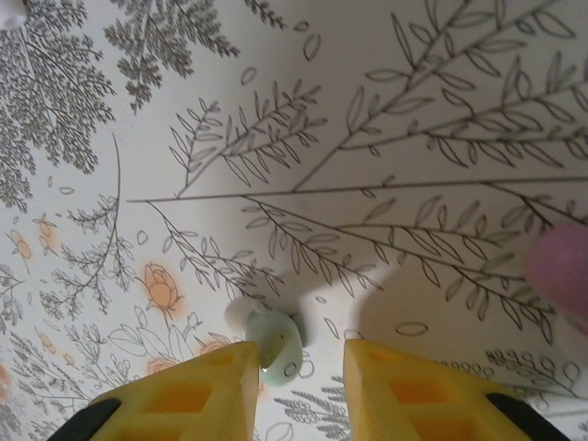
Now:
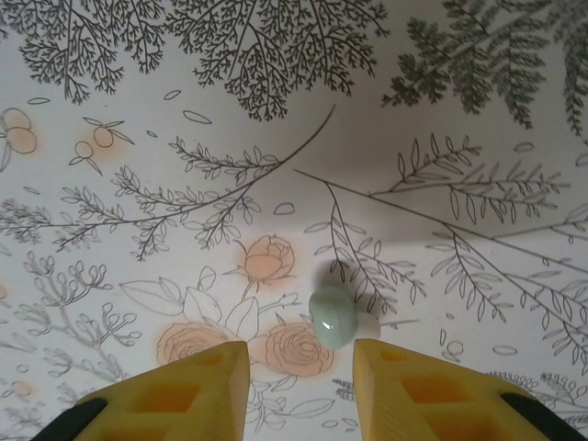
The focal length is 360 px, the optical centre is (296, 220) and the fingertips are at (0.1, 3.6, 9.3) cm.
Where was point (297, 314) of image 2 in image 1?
[206, 333]
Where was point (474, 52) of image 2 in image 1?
[153, 21]
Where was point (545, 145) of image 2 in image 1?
[263, 60]
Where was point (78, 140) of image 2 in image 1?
[38, 236]
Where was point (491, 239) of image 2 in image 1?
[293, 192]
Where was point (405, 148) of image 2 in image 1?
[170, 139]
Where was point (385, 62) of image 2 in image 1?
[114, 77]
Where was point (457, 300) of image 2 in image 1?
[315, 278]
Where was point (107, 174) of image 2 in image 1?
[59, 254]
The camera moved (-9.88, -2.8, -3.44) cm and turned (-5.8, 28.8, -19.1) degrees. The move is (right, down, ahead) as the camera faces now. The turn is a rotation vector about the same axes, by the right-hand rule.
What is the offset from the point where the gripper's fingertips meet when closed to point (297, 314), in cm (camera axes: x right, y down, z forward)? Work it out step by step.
Same point in image 1: (206, 333)
Lens distortion: small
Without the rotation = (206, 333) rotated by (5.8, -28.8, 19.1) degrees = (-70, 242)
Parallax in x = -70 - 297 = -367 px
Pixels from centre = -70 - 296 = -366 px
Depth = (focal length * move right - pixels from centre * move ahead) / parallax = (360 * (-9.88) - (-366) * (-3.44)) / (-367) = (-3556.8 - 1259.04) / (-367) = -4815.84 / (-367) = 13.1 cm
Right of the camera = (x - centre x) * depth / focal length = (297 - 296) * 13.1 / 360 = 0.0 cm
Down from the camera = (y - centre y) * depth / focal length = (314 - 220) * 13.1 / 360 = 3.4 cm
From the fingertips = (right, down, depth) - fingertips = (0.0, 3.4, 13.1) - (0.1, 3.6, 9.3) = (-0.1, -0.2, 3.8) cm
Between the fingers? no
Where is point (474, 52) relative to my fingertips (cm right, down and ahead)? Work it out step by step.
Same point in image 1: (153, 21)
Lens distortion: small
Without the rotation = (153, 21) rotated by (5.8, -28.8, 19.1) degrees = (-24, -215)
Parallax in x = -24 - 474 = -498 px
Pixels from centre = -24 - 296 = -320 px
Depth = (focal length * move right - pixels from centre * move ahead) / parallax = (360 * (-9.88) - (-320) * (-3.44)) / (-498) = (-3556.8 - 1100.8) / (-498) = -4657.6 / (-498) = 9.4 cm
Right of the camera = (x - centre x) * depth / focal length = (474 - 296) * 9.4 / 360 = 4.6 cm
Down from the camera = (y - centre y) * depth / focal length = (52 - 220) * 9.4 / 360 = -4.4 cm
From the fingertips = (right, down, depth) - fingertips = (4.6, -4.4, 9.4) - (0.1, 3.6, 9.3) = (4.5, -8.0, 0.1) cm
Between the fingers? no
